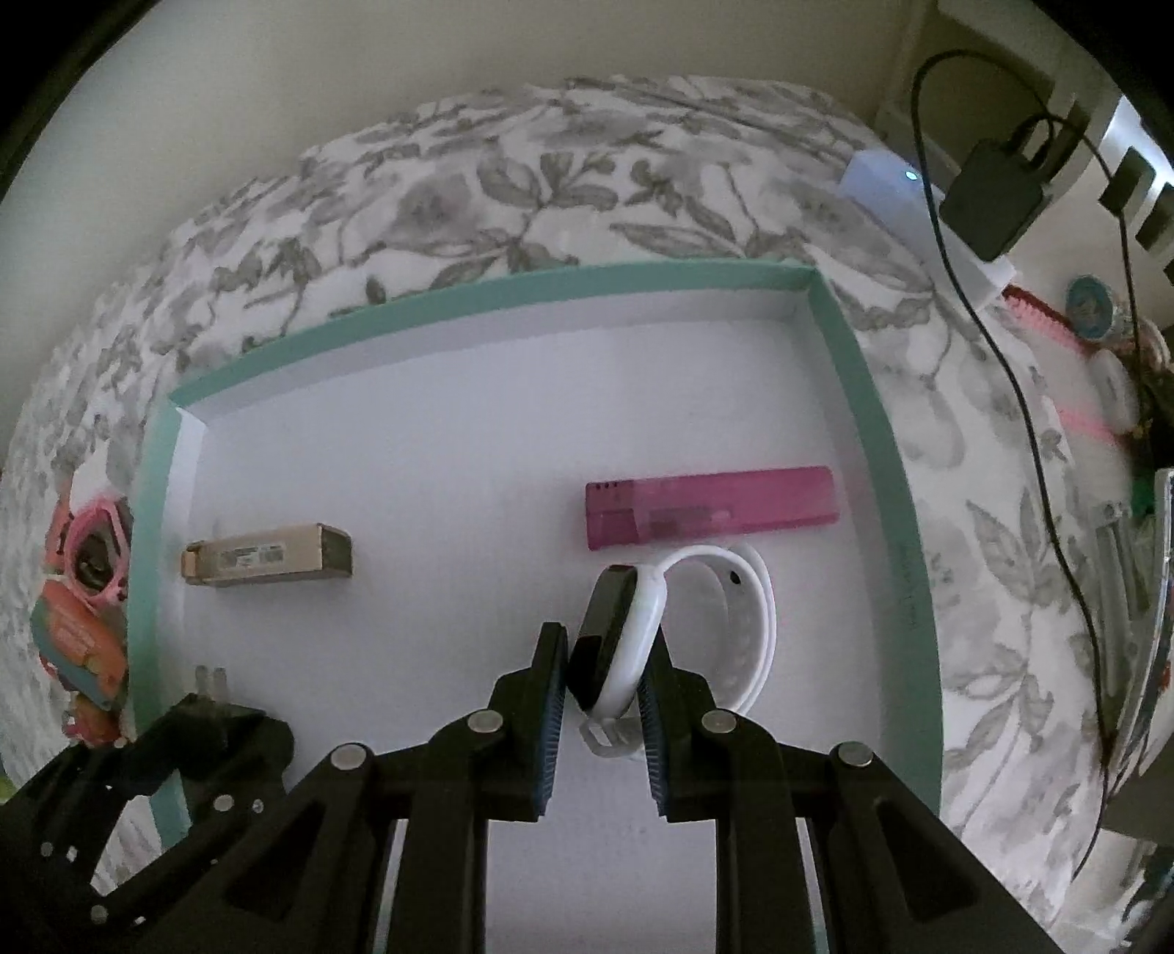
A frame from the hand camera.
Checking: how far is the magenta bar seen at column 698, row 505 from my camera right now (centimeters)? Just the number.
13.1

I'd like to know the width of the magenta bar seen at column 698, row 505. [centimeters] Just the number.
1.8

